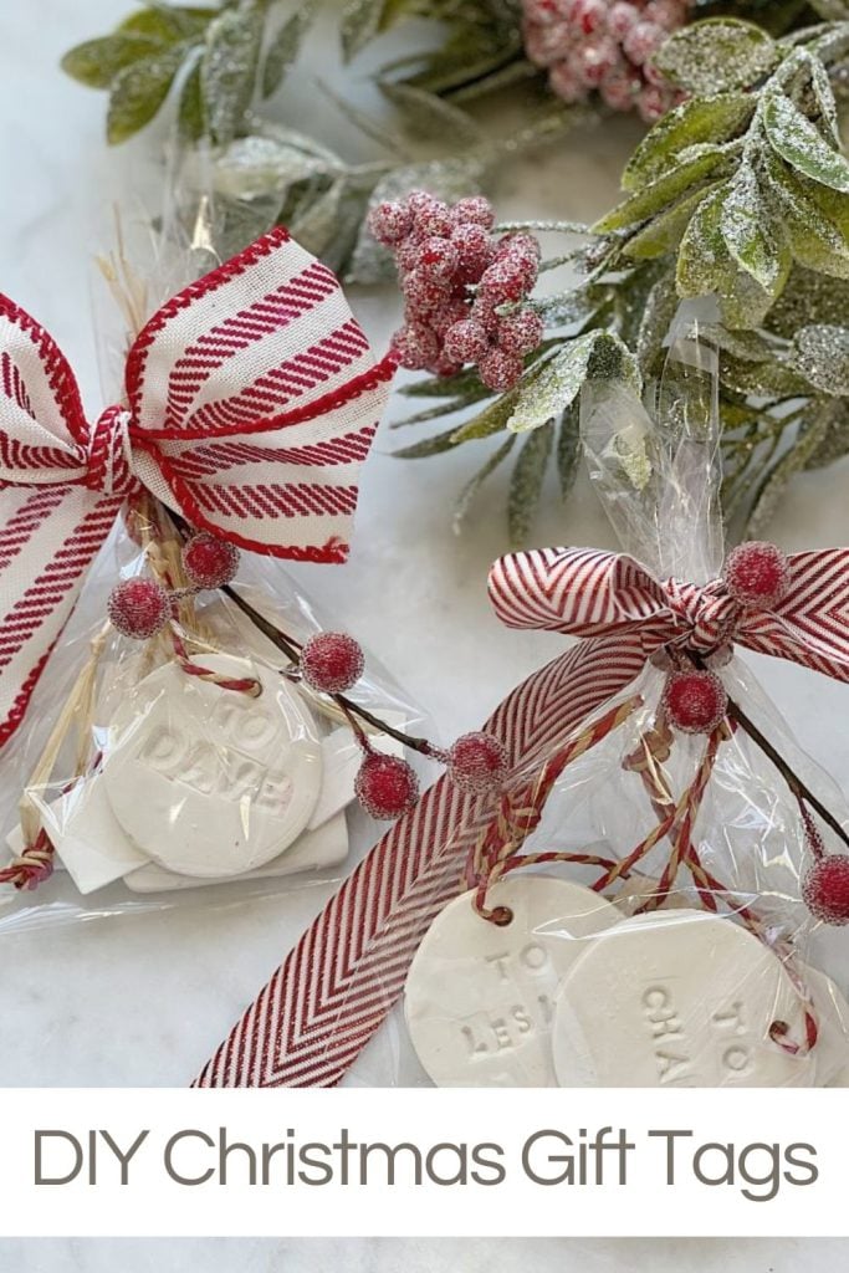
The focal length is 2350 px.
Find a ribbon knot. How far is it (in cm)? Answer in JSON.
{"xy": [111, 455], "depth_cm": 53.1}
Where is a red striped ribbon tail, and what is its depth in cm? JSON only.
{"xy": [402, 898], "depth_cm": 52.4}
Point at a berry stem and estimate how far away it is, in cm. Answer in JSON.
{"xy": [336, 698], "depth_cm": 52.9}
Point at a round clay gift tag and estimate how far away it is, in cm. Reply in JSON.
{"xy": [676, 1010], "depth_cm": 49.3}
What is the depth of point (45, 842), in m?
0.533
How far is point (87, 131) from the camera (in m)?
0.672
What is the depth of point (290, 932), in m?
0.534
